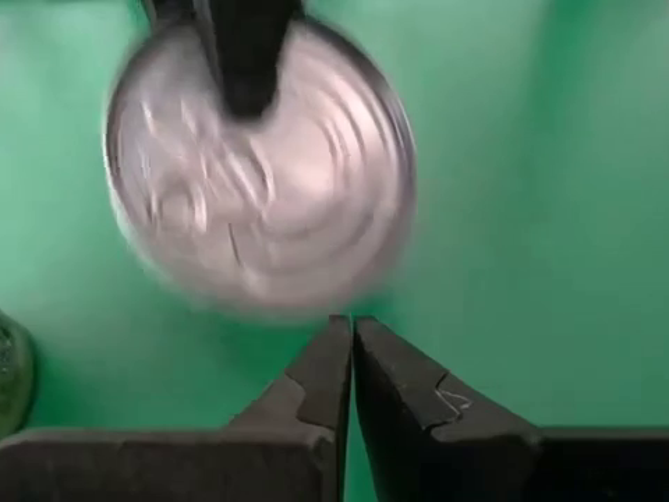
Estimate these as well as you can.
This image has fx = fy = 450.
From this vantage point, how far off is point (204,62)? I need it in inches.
approx. 4.6in
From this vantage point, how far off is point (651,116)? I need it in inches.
approx. 7.8in
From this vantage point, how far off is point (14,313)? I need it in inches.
approx. 6.6in
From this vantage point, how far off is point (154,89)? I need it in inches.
approx. 4.5in
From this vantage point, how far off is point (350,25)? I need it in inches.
approx. 10.4in
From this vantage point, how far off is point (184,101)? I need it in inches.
approx. 4.6in
